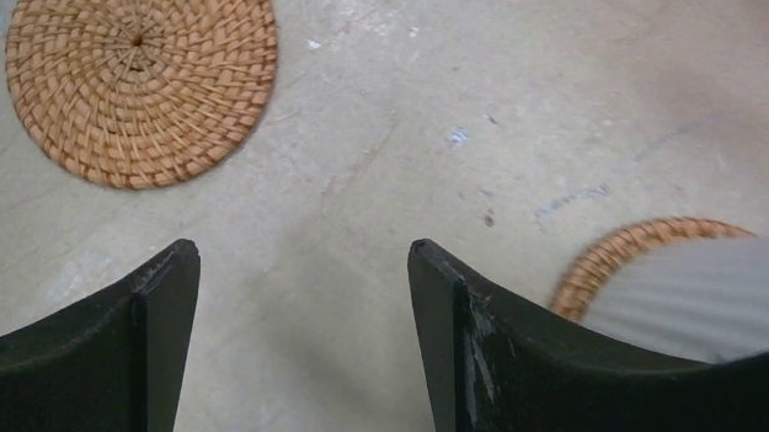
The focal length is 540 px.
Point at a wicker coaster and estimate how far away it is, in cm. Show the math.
Location: (140, 41)
Opposite edges: (6, 54), (276, 54)
Span in the image = 276 − 6 = 270 px
Actual span ≈ 10.7 cm
Depth = focal length × actual span / span in the image = 540 × 10.7 / 270 = 21.4 cm
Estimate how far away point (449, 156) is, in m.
0.196
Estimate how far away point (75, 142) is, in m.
0.203
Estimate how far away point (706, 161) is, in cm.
18.9
